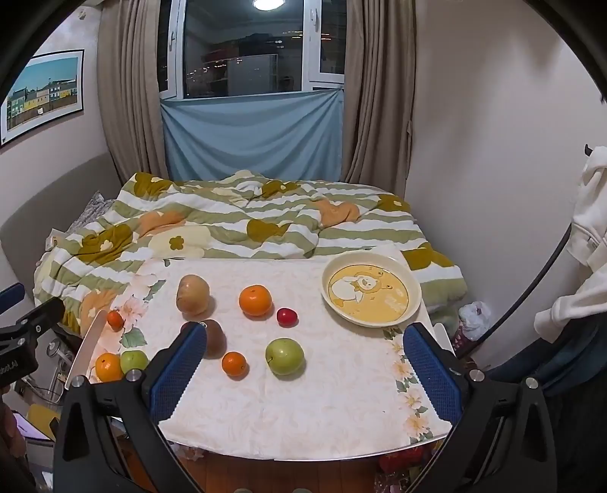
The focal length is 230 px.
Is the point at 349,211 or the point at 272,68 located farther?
the point at 272,68

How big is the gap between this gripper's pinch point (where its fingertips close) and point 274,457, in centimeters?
23.4

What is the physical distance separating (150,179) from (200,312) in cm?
108.8

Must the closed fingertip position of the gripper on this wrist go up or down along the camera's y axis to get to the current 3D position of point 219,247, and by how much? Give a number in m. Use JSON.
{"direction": "up", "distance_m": 0.085}

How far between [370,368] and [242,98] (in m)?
1.65

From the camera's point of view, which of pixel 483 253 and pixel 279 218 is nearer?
pixel 483 253

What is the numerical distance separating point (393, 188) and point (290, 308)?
4.758ft

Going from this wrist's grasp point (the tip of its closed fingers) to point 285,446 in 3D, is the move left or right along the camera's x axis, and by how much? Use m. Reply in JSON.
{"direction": "left", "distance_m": 0.025}

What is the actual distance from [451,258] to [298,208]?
2.540ft

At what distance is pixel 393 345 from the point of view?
35.4 cm

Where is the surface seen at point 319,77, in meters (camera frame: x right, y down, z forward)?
(0.099, -1.200, 1.195)

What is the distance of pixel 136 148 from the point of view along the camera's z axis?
1.16 metres

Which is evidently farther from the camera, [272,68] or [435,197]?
[272,68]

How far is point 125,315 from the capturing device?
0.37m

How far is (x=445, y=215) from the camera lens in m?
0.99

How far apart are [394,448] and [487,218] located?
33.77 inches

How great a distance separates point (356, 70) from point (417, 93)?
0.40 meters

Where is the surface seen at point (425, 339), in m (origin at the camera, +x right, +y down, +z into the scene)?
(0.053, 0.035, 0.087)

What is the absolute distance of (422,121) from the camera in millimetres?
1065

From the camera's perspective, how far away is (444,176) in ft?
3.14

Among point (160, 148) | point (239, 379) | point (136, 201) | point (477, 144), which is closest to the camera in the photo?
point (239, 379)

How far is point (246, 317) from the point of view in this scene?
0.40 meters

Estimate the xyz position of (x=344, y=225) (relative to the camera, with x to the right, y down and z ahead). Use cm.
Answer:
(17.7, -15.1, 101.6)

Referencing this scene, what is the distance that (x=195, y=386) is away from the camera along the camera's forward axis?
28.6 cm

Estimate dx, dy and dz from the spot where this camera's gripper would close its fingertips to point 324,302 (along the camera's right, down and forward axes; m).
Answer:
(0.036, 0.043, 0.303)

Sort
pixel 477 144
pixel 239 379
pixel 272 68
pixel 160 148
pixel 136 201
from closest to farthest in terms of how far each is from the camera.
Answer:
pixel 239 379, pixel 477 144, pixel 136 201, pixel 272 68, pixel 160 148

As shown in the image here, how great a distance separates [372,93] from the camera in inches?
43.19
